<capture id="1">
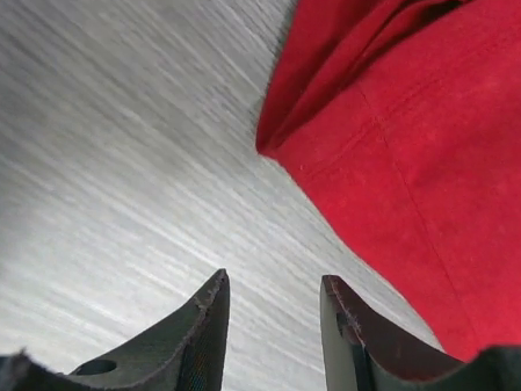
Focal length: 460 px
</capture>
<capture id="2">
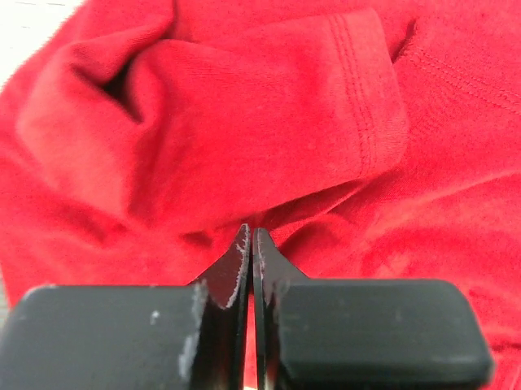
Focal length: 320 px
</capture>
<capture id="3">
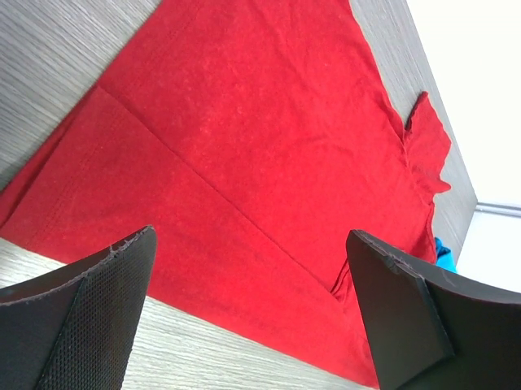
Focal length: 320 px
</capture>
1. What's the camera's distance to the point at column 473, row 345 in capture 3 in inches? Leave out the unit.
2.5
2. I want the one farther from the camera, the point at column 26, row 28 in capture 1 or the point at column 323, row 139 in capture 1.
point at column 323, row 139 in capture 1
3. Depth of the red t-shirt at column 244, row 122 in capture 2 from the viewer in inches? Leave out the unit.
6.2
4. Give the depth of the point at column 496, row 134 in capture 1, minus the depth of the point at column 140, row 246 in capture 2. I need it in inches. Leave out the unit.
1.0
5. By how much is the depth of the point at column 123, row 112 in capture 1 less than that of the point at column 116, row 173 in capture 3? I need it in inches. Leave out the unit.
2.7
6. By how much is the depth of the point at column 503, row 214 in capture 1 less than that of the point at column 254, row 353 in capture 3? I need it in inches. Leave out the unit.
5.9
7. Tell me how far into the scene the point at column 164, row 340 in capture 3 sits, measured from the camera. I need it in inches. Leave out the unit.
11.0
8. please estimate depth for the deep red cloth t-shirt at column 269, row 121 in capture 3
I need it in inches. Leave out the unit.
12.7
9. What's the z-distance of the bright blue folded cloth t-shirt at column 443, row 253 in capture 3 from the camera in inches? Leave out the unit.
25.3
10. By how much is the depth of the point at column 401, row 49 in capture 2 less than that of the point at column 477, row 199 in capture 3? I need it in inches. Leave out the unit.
27.3
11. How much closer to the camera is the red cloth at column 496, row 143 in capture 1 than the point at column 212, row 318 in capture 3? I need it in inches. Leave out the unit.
4.5
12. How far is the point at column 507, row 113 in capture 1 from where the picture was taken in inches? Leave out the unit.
7.5
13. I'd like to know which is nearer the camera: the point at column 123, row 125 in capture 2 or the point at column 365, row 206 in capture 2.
point at column 123, row 125 in capture 2
